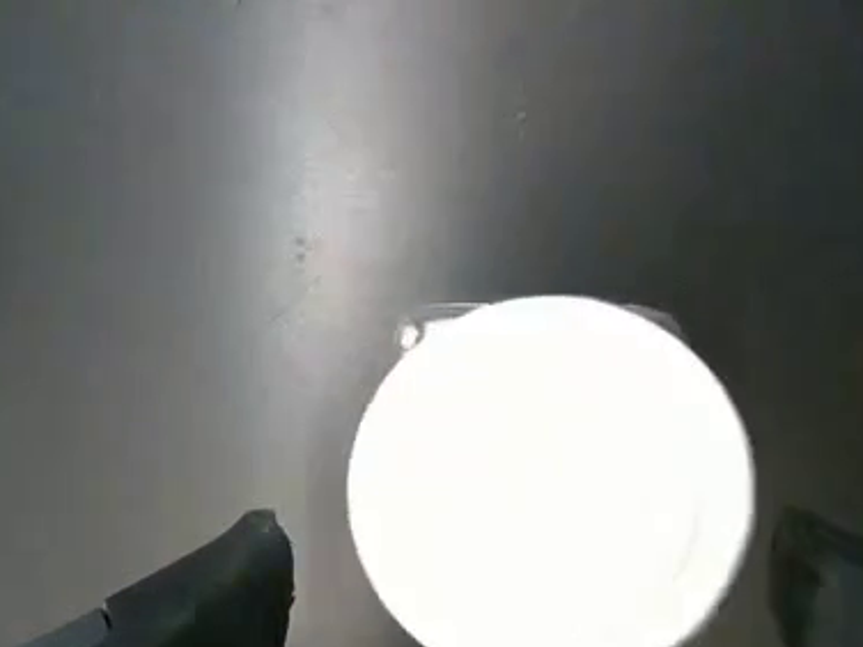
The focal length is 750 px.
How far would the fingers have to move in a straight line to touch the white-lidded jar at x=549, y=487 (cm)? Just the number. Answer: 3.1
